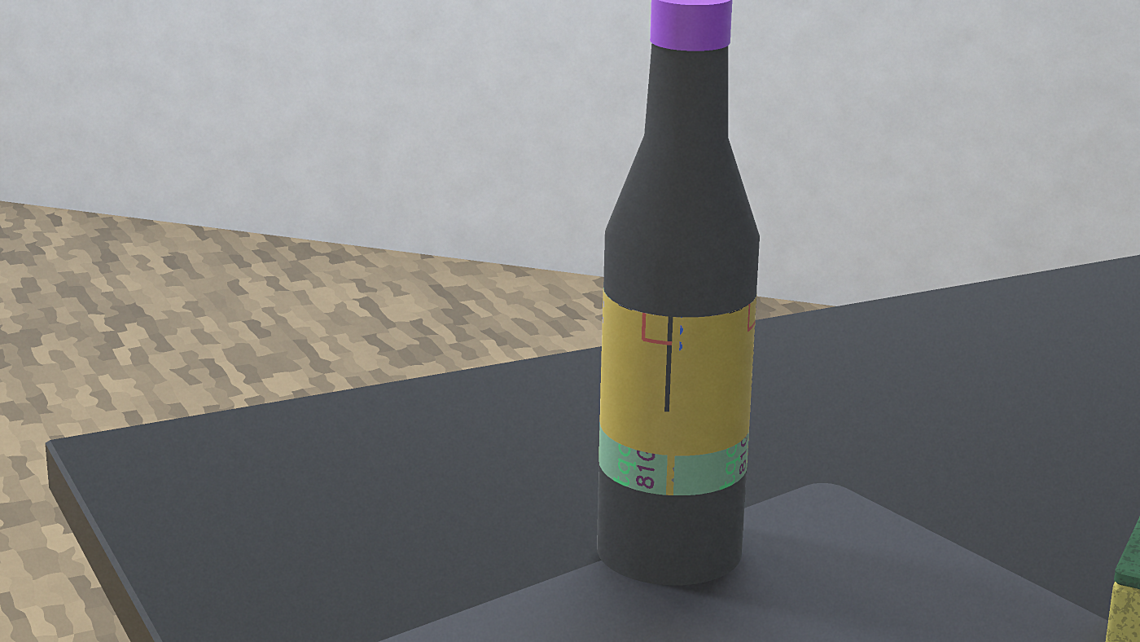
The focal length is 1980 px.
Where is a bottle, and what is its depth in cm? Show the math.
Position in the image: (678, 320)
Edge pixels: (603, 289), (756, 294)
Size in the image = √((756 − 603)² + (294 − 289)²) = 153 px
True size ≈ 5.9 cm
Depth = focal length × true size ÷ size in the image = 1980 × 5.9 ÷ 153 = 76.4 cm
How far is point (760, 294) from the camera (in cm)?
345.8
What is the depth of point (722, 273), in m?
0.745
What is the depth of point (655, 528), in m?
0.782
